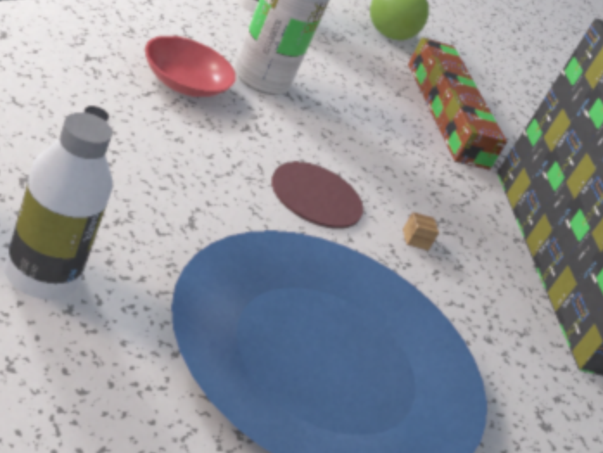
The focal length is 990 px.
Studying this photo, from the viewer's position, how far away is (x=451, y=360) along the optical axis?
29.72 inches

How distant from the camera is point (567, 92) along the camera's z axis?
3.125 ft

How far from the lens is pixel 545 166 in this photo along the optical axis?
0.958 meters

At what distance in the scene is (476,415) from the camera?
0.713m

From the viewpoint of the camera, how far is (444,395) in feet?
2.378

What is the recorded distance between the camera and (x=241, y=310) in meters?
0.718

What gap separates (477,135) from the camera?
3.313 ft

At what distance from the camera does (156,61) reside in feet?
3.065
